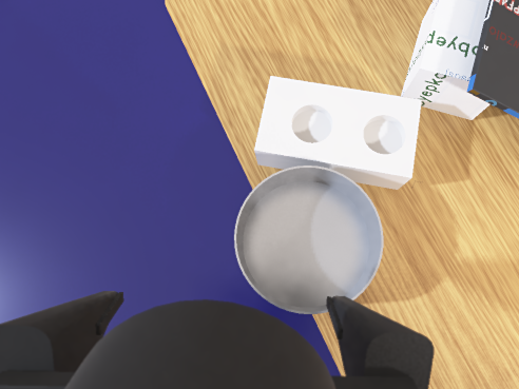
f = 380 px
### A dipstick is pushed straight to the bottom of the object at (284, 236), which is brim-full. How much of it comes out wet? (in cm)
3

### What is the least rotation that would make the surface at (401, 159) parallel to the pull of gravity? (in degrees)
90

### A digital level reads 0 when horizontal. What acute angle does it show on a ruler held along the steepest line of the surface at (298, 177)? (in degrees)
88

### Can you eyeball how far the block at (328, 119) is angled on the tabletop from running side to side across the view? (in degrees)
12

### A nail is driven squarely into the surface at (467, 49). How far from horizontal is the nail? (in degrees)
90

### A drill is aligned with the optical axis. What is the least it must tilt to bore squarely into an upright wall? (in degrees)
77

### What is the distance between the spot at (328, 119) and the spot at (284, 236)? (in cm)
8

